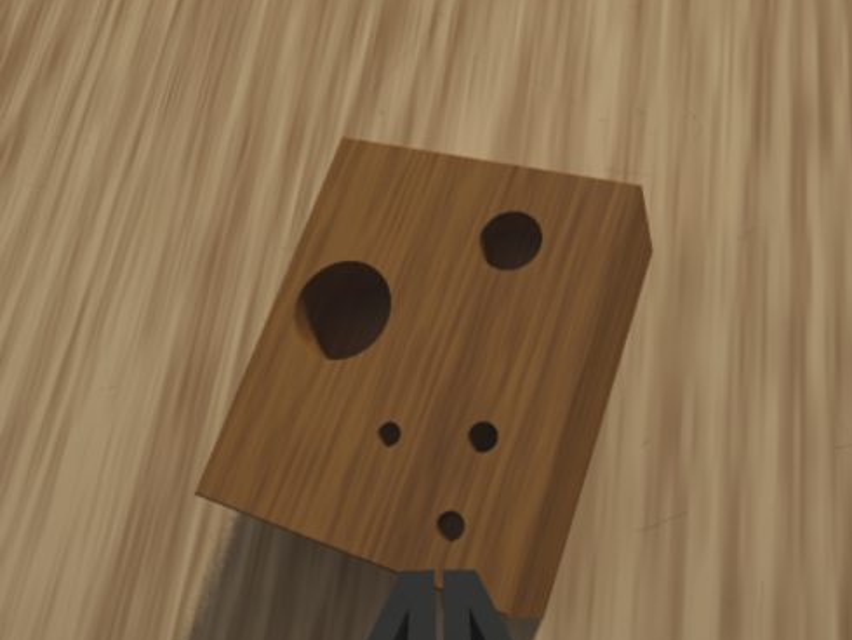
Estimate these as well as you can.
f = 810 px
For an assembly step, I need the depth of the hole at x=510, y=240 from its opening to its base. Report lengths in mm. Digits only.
11
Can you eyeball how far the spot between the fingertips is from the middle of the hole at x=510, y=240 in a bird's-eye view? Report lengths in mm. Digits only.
72
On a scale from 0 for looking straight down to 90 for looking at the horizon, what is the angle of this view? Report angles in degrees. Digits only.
27
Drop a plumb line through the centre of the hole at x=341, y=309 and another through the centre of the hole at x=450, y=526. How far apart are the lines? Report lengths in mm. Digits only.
54
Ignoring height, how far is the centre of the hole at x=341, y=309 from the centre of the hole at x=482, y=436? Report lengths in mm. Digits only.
44
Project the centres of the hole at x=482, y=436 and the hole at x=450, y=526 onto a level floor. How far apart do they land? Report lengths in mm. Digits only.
18
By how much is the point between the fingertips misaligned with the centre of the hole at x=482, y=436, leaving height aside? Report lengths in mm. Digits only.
30
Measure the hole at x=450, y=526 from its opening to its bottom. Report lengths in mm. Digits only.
5
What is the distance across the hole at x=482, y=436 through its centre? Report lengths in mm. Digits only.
6
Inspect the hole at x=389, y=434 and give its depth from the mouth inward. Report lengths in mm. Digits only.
6
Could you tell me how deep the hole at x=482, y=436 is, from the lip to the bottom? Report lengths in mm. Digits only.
11
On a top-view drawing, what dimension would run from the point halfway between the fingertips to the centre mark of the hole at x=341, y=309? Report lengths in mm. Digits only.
71
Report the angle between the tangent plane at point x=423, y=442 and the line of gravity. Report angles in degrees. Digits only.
90
